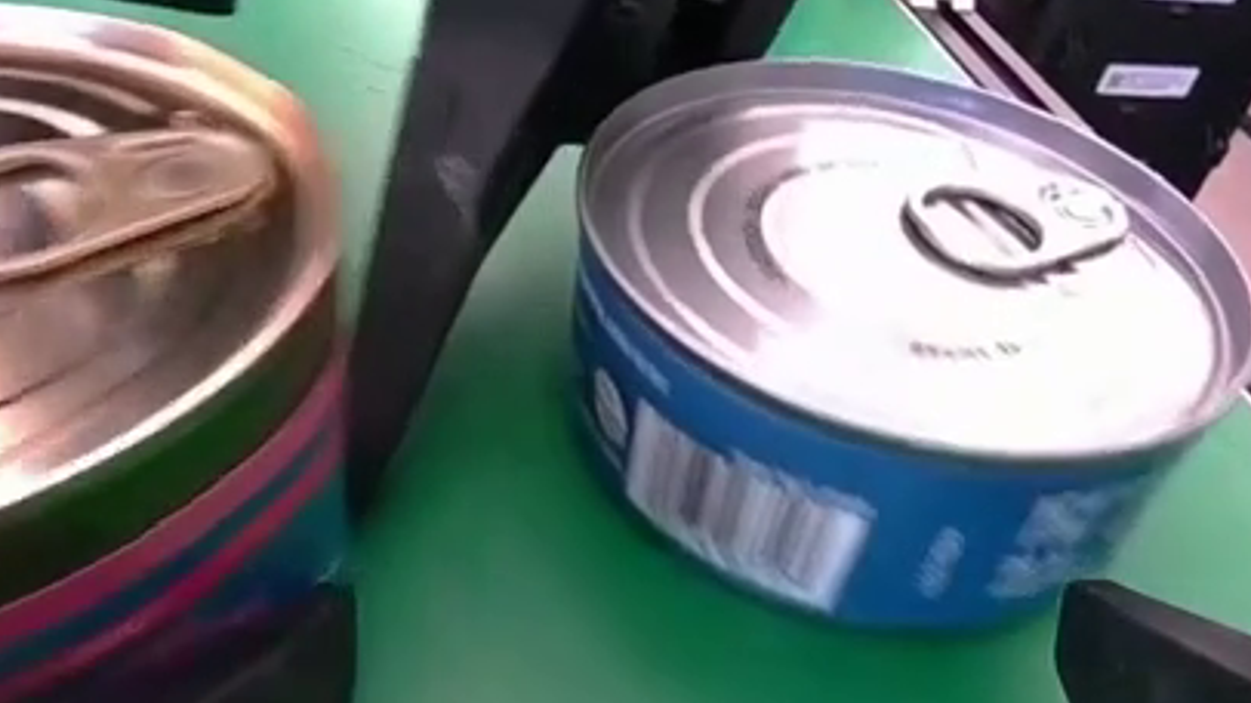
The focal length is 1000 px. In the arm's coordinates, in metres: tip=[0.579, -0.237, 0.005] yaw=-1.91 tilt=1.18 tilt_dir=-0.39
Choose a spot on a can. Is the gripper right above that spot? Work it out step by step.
Can: at (821, 451)
Where the gripper would land: (702, 658)
Gap right in the picture ≈ 0.007 m
Gap up in the picture ≈ 0.005 m
Picture right, in the arm's axes = (cos(yaw), sin(yaw)) = (cos(-1.91), sin(-1.91)) = (-0.333, -0.943)
Picture up, in the arm's axes = (-sin(yaw), cos(yaw)) = (0.943, -0.333)
Move = gap right × picture right + gap up × picture up = 0.007 × (-0.333, -0.943) + 0.005 × (0.943, -0.333) = (0.002, -0.008) m
Goal = tip + move = (0.579, -0.237) + (0.002, -0.008) = (0.581, -0.245) m
Distance to move = √(0.002² + (-0.008)²) = 0.008 m
Lined up (within 0.02 m)? 0.008 < 0.02, so yes
